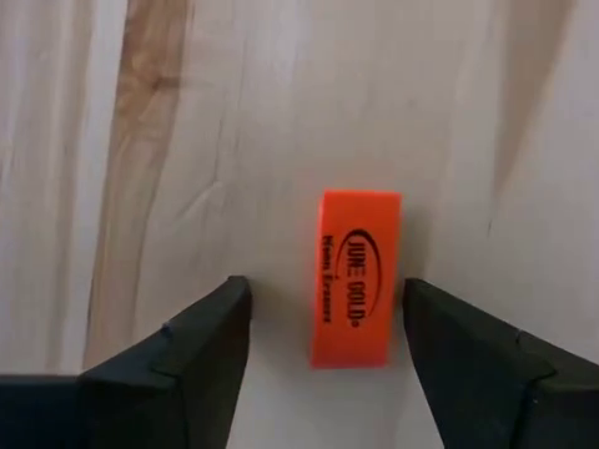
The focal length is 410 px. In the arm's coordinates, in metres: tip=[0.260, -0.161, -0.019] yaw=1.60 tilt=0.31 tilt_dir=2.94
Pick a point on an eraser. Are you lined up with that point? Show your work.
Eraser: at (358, 277)
Going straight down, the gripper lands at: (334, 298)
Error right in the picture ≈ 0.005 m
Error up in the picture ≈ 0.006 m
Picture right, in the arm's axes = (cos(yaw), sin(yaw)) = (cos(1.60), sin(1.60)) = (-0.029, 1.000)
Picture up, in the arm's axes = (-sin(yaw), cos(yaw)) = (-1.000, -0.029)
Move = error right × picture right + error up × picture up = 0.005 × (-0.029, 1.000) + 0.006 × (-1.000, -0.029) = (-0.006, 0.005) m
Target = tip + move = (0.260, -0.161) + (-0.006, 0.005) = (0.254, -0.156) m
Distance to move = √((-0.006)² + 0.005²) = 0.008 m
Lined up (within 0.02 m)? 0.008 < 0.02, so yes
